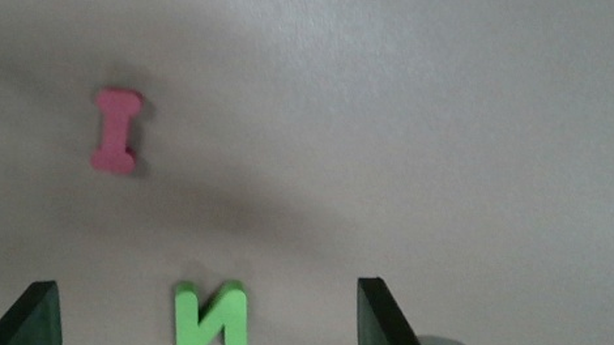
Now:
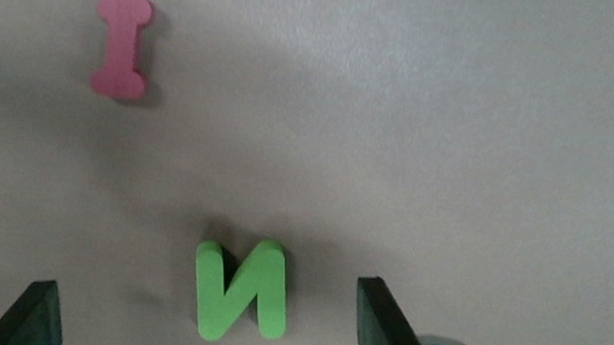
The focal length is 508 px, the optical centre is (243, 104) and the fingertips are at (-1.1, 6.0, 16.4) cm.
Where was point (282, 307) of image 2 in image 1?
[244, 336]
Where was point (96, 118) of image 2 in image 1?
[94, 188]
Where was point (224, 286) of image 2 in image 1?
[198, 318]
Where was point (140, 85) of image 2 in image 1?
[131, 163]
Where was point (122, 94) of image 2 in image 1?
[116, 170]
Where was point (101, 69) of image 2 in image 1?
[98, 151]
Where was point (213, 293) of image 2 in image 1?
[189, 323]
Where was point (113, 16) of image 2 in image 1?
[107, 108]
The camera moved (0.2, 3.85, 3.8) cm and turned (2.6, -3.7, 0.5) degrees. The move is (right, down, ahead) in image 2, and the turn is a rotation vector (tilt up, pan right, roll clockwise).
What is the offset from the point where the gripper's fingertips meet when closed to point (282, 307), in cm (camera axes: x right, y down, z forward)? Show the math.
In image 1: (244, 336)
Lens distortion: small
Without the rotation = (244, 336) rotated by (-2.6, 3.7, -0.5) degrees = (279, 365)
Parallax in y = 365 - 307 = 58 px
Pixels from centre = 365 - 104 = 261 px
Depth = (focal length * move down - pixels from centre * move ahead) / parallax = (508 * 3.85 - 261 * 3.8) / 58 = (1955.8 - 991.8) / 58 = 964 / 58 = 16.6 cm
Right of the camera = (x - centre x) * depth / focal length = (282 - 243) * 16.6 / 508 = 1.3 cm
Down from the camera = (y - centre y) * depth / focal length = (307 - 104) * 16.6 / 508 = 6.6 cm
Offset = (right, down, depth) - fingertips = (1.3, 6.6, 16.6) - (-1.1, 6.0, 16.4) = (2.4, 0.6, 0.2) cm
Would the fingertips close on that exact spot? maybe
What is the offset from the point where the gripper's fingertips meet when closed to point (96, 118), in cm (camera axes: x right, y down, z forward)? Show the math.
In image 1: (94, 188)
Lens distortion: small
Without the rotation = (94, 188) rotated by (-2.6, 3.7, -0.5) degrees = (129, 211)
Parallax in y = 211 - 118 = 93 px
Pixels from centre = 211 - 104 = 107 px
Depth = (focal length * move down - pixels from centre * move ahead) / parallax = (508 * 3.85 - 107 * 3.8) / 93 = (1955.8 - 406.6) / 93 = 1549.2 / 93 = 16.7 cm
Right of the camera = (x - centre x) * depth / focal length = (96 - 243) * 16.7 / 508 = -4.8 cm
Down from the camera = (y - centre y) * depth / focal length = (118 - 104) * 16.7 / 508 = 0.5 cm
Offset = (right, down, depth) - fingertips = (-4.8, 0.5, 16.7) - (-1.1, 6.0, 16.4) = (-3.7, -5.5, 0.3) cm
Would the fingertips close on that exact spot? no
